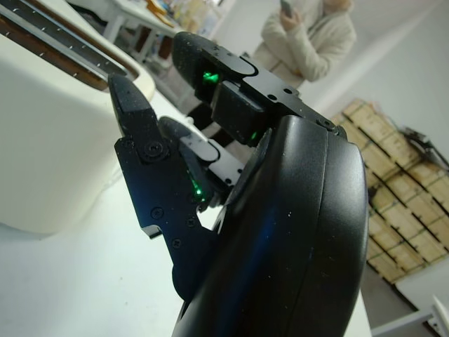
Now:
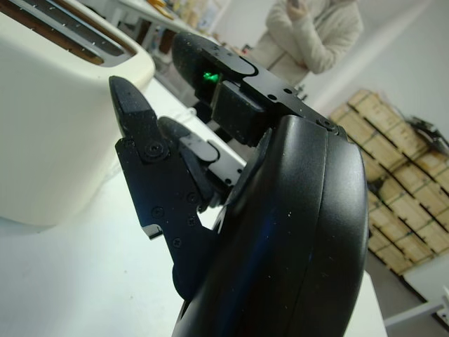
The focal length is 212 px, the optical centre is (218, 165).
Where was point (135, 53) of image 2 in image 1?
[138, 74]
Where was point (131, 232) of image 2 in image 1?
[129, 238]
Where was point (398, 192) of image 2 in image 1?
[391, 201]
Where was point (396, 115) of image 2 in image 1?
[390, 125]
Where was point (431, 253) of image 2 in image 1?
[422, 262]
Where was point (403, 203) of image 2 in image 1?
[395, 212]
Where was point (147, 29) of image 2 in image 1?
[147, 35]
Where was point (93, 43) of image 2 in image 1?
[98, 65]
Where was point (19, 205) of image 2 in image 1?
[23, 214]
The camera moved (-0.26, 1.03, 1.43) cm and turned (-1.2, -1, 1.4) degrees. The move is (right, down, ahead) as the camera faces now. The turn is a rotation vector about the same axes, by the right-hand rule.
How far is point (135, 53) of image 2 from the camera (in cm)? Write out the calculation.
In image 1: (138, 74)
Lens distortion: small
With the camera's turn undone = (138, 74) rotated by (1.2, 1, -1.4) degrees = (139, 71)
Shift in y = 71 - 53 = 18 px
Pixels from centre = 71 - 165 = -94 px
Depth = (focal length * move down - pixels from centre * move ahead) / shift = (212 * 1.03 - (-94) * 1.43) / 18 = (218.36 - (-134.42)) / 18 = 352.78 / 18 = 19.6 cm
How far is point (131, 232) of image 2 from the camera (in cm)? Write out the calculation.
In image 1: (129, 238)
Lens distortion: small
With the camera's turn undone = (129, 238) rotated by (1.2, 1, -1.4) degrees = (136, 235)
Shift in x = 136 - 131 = 5 px, too small to triangulate
Estimated depth ~ 25.6 cm
